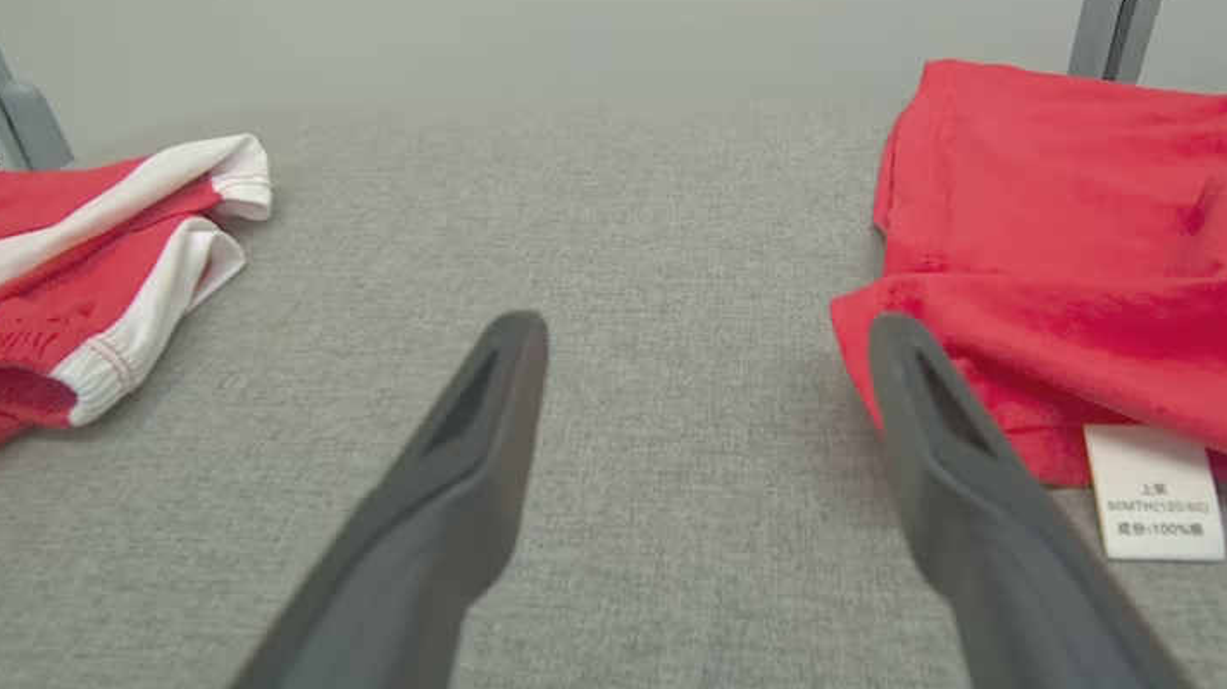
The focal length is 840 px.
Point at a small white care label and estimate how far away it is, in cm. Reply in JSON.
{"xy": [1160, 522], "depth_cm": 18.7}
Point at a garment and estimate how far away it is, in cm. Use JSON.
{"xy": [1222, 267], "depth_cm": 21.7}
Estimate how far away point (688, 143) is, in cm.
37.6
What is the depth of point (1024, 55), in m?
0.69
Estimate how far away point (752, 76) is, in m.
0.72
